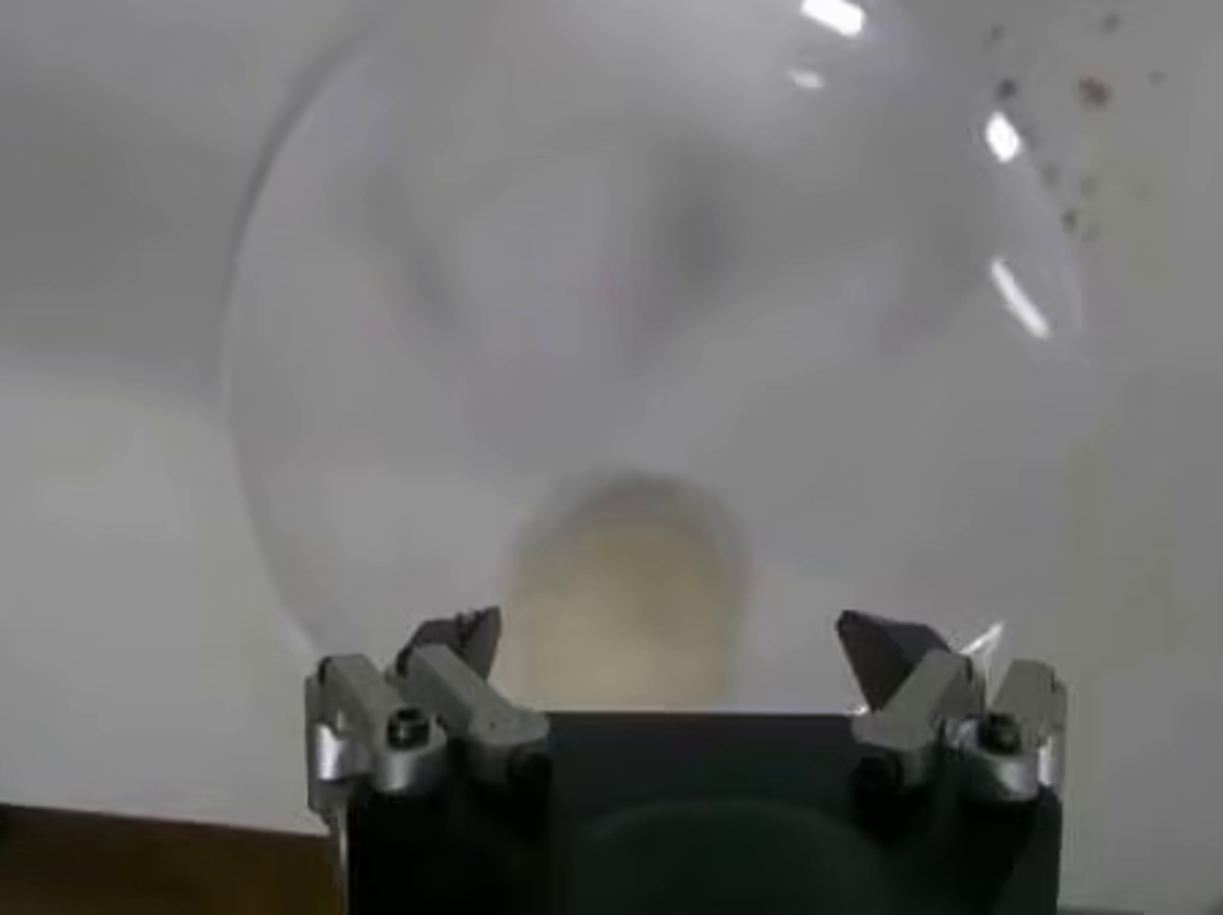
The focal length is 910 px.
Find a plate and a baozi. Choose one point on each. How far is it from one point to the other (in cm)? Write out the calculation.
Plate: at (649, 268), depth ~ 33.4 cm
Baozi: at (627, 567), depth ~ 33.4 cm
Gap across the image ~ 11.1 cm
Depth gap = 33.4 - 33.4 = 0.0 cm
Total distance = sqrt(gap across the image**2 + depth gap**2) = sqrt(11.1**2 + 0.0**2) = 11.1 cm
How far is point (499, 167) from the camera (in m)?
0.318
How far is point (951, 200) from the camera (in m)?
0.344
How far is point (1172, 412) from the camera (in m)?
0.386
